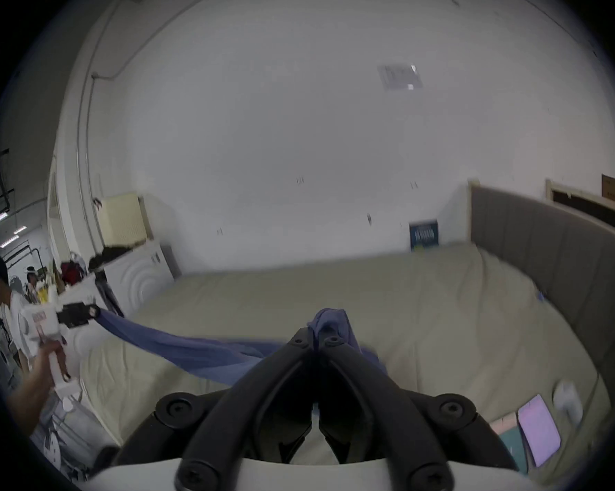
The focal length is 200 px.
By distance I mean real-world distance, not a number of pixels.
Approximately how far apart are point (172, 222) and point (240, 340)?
51.35 inches

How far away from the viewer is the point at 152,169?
1.252m

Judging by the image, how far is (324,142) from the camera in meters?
0.943

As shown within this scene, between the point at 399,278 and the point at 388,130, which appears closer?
the point at 399,278

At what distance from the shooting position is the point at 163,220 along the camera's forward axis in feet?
4.593

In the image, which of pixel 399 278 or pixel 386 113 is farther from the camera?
pixel 386 113

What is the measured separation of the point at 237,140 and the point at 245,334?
1052 mm

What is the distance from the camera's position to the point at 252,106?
3.080 feet

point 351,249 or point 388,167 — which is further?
point 351,249

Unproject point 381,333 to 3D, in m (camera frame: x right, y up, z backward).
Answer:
(0.204, -0.246, -0.485)

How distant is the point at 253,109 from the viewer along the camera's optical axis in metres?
0.945

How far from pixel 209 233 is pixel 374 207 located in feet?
3.686

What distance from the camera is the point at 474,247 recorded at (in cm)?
71.3

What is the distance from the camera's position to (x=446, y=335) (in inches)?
15.42

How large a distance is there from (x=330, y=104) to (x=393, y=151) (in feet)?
1.374

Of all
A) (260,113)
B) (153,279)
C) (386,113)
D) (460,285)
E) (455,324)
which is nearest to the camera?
(455,324)

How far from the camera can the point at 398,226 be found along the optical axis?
3.327 feet

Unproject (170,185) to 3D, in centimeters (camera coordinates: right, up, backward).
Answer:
(-108.2, 47.4, -125.7)

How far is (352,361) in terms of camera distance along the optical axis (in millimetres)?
72

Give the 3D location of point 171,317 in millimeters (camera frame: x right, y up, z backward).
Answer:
(-679, -352, -781)

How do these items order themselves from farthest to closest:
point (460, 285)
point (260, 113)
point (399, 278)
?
point (260, 113) > point (399, 278) > point (460, 285)

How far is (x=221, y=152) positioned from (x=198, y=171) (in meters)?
0.234

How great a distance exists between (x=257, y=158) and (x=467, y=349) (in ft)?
4.104
